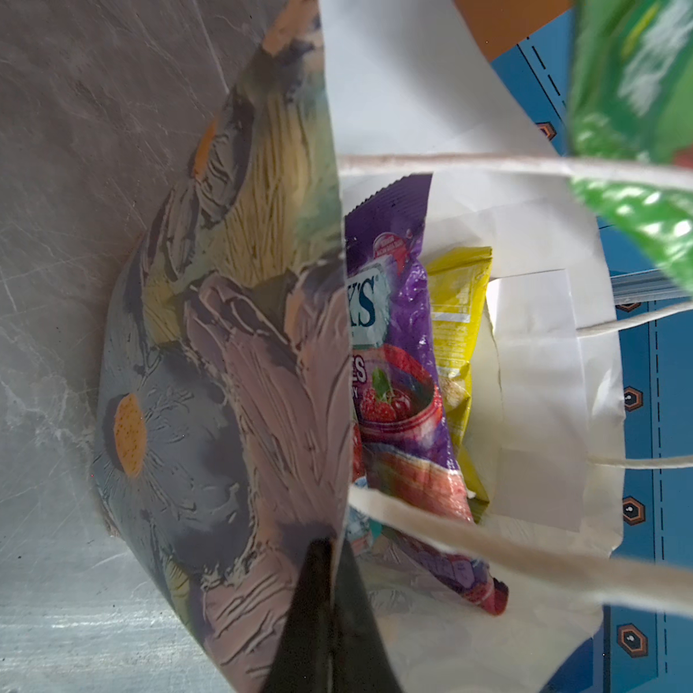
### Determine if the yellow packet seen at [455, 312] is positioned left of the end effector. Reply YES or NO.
NO

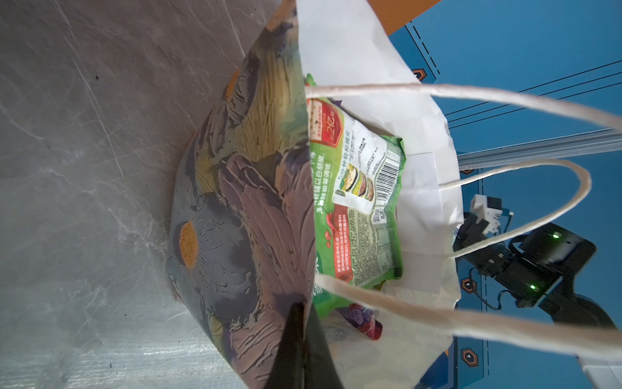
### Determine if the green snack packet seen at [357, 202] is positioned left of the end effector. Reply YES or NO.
NO

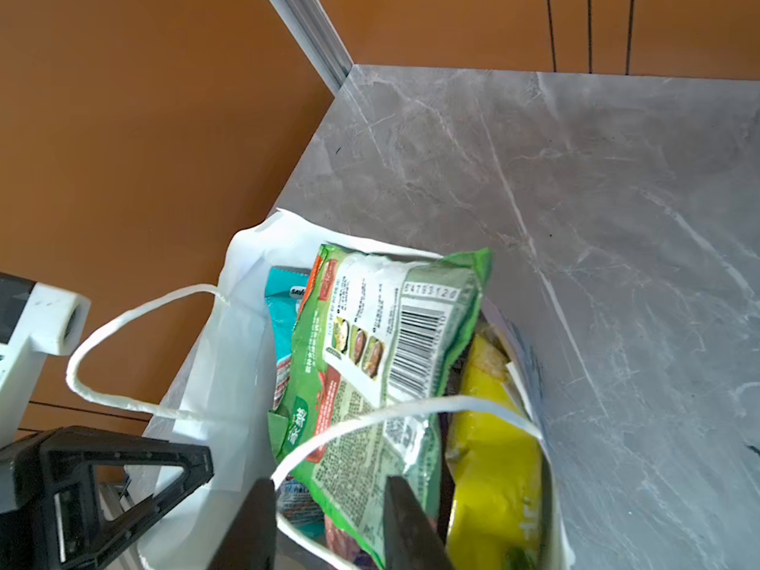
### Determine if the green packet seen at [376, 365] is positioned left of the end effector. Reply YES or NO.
NO

